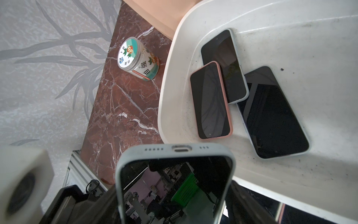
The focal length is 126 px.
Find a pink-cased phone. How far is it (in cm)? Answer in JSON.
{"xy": [211, 100], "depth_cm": 26.1}
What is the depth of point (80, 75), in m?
0.547
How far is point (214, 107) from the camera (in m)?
0.255
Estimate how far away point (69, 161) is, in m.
0.585
